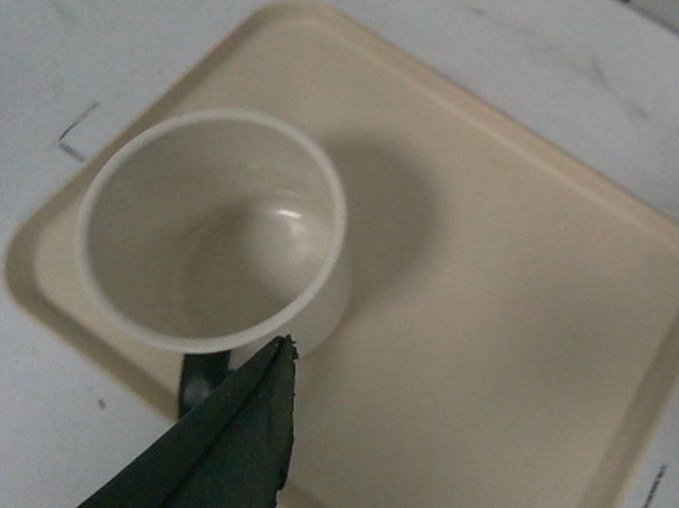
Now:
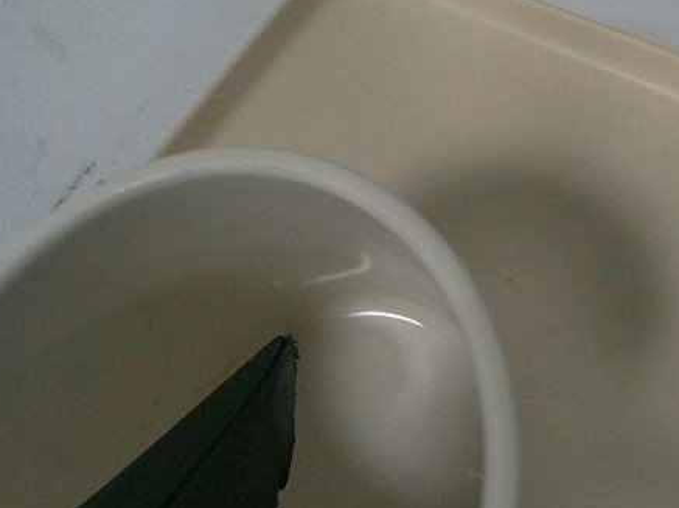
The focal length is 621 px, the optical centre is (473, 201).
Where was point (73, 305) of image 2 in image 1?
[150, 169]
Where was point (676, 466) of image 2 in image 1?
[431, 304]
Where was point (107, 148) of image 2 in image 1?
[110, 93]
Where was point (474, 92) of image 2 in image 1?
[353, 97]
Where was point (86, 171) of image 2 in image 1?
[94, 106]
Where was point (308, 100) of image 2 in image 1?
[250, 84]
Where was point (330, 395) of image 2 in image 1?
[249, 253]
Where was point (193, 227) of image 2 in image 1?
[211, 142]
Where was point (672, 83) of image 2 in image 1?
[466, 110]
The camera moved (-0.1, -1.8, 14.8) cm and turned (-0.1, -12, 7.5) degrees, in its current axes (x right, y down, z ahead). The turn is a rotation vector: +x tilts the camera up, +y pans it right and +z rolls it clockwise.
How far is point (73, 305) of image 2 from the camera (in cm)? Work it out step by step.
Same point in image 1: (150, 169)
Lens distortion: small
Without the rotation = (150, 169) rotated by (0.1, 12, -7.5) degrees = (299, 201)
Disparity in x = 299 - 73 = 226 px
Pixels from centre = 299 - 473 = -174 px
Depth = (focal length * move right - pixels from centre * move ahead) / disparity = (621 * (-0.1) - (-174) * 14.8) / 226 = (-62.1 - (-2575.2)) / 226 = 2513.1 / 226 = 11.1 cm
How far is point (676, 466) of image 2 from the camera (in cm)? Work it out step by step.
Same point in image 1: (431, 304)
Lens distortion: small
Without the rotation = (431, 304) rotated by (0.1, 12, -7.5) degrees = (575, 300)
Disparity in y = 300 - 466 = -166 px
Pixels from centre = 300 - 201 = 99 px
Depth = (focal length * move down - pixels from centre * move ahead) / disparity = (621 * (-1.8) - 99 * 14.8) / (-166) = (-1117.8 - 1465.2) / (-166) = -2583 / (-166) = 15.6 cm
